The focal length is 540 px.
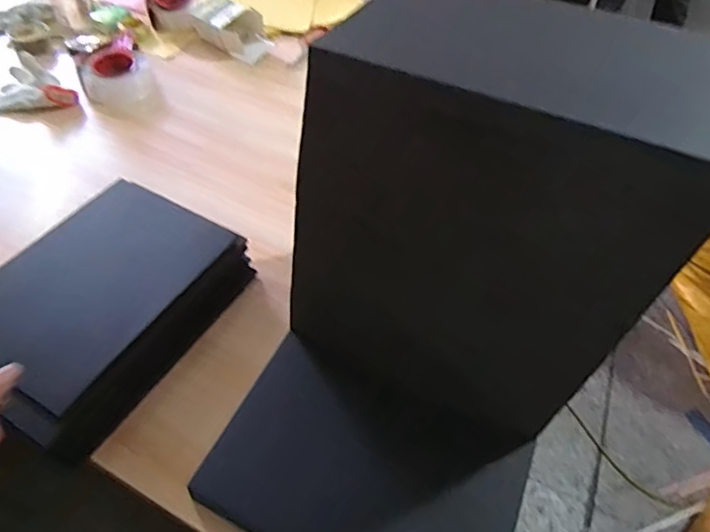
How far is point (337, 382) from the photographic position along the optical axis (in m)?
0.558

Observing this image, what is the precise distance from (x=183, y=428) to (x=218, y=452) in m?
0.087

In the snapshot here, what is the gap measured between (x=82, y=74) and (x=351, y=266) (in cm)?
74.6

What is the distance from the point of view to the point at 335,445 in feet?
1.785

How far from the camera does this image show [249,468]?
535 mm

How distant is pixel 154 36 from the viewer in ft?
3.687

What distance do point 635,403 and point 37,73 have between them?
1.682m

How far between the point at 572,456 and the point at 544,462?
3.28 inches

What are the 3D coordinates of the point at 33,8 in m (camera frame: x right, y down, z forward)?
(-0.695, -0.556, 1.111)

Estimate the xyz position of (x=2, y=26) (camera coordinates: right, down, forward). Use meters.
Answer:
(-0.745, -0.506, 1.082)

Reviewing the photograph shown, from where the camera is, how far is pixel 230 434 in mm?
549

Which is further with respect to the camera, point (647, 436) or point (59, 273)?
point (647, 436)

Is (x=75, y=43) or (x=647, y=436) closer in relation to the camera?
(x=75, y=43)

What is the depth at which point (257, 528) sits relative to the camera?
1.706ft

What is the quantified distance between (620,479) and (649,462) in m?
0.098

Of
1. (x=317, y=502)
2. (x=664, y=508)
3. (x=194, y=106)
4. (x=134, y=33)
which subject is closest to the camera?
(x=317, y=502)

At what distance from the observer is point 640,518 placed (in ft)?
4.482

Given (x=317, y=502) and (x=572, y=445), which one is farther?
(x=572, y=445)

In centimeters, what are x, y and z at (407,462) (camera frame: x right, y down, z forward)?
(5.0, 19.4, 53.2)

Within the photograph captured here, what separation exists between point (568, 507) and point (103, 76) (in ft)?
4.735

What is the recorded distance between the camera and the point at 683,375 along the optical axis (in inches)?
67.74

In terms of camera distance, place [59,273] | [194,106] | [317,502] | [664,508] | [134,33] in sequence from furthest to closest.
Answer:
[664,508] > [134,33] > [194,106] > [59,273] > [317,502]

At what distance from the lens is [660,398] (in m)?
1.744
